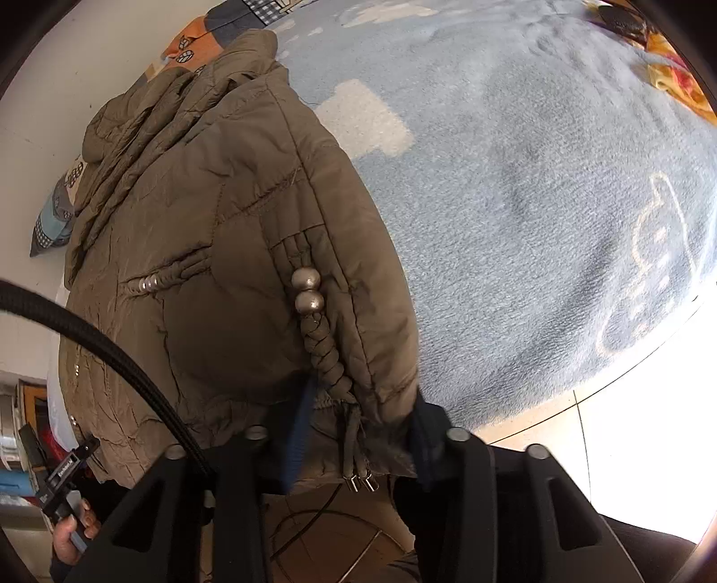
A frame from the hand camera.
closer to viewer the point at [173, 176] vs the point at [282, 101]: the point at [282, 101]
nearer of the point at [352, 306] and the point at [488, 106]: the point at [352, 306]
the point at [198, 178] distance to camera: 14.2 cm
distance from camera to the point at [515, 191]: 11.5 cm
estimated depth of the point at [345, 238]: 10.0 cm
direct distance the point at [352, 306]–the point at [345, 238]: 2.5 cm
